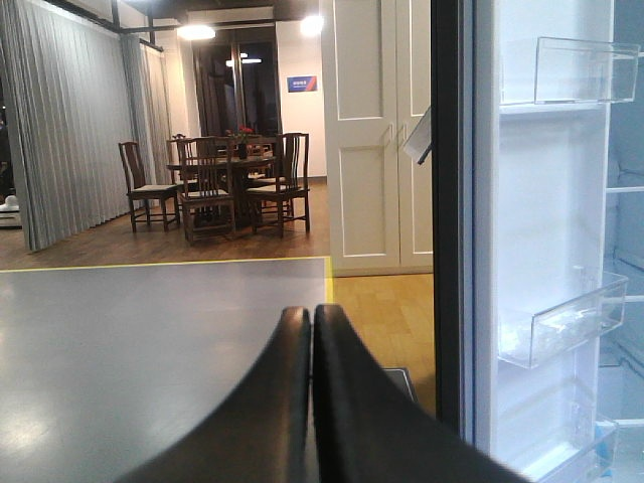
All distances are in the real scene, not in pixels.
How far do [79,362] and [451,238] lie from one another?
7.281 ft

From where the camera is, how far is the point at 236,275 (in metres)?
3.729

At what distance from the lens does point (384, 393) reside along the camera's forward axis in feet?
0.254

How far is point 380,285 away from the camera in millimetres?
2803

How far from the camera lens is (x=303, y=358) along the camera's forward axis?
95 millimetres

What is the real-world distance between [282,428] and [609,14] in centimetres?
90.2

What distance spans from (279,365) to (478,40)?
70.5cm

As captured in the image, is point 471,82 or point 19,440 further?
point 19,440

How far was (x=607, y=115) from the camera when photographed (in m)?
0.786

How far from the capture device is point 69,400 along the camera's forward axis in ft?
6.791

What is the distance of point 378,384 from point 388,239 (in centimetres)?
285.6

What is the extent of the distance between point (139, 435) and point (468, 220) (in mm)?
1559

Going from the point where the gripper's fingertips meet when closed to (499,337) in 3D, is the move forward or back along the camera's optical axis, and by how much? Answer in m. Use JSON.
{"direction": "forward", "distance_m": 0.652}

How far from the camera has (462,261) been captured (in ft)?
2.505

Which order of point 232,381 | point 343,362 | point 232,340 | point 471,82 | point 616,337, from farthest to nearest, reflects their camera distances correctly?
point 232,340, point 232,381, point 616,337, point 471,82, point 343,362

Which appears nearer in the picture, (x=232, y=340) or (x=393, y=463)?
(x=393, y=463)

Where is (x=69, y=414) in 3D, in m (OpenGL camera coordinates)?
(-0.939, -0.768, -1.969)

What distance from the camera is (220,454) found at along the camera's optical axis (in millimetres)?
65

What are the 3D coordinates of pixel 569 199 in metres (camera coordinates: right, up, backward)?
(0.423, 0.030, -0.819)

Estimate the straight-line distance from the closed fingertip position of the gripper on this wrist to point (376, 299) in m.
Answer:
2.535

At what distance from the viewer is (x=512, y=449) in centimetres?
84.4

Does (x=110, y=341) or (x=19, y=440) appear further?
(x=110, y=341)

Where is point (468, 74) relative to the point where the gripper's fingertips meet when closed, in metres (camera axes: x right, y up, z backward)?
(0.227, 0.236, -0.599)

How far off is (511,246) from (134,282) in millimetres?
3402

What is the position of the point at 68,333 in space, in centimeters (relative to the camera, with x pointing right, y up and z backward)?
(-134.8, -64.7, -281.4)

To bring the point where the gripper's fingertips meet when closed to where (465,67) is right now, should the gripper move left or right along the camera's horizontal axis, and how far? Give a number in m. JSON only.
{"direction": "right", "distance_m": 0.223}

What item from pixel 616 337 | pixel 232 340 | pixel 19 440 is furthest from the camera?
pixel 232 340
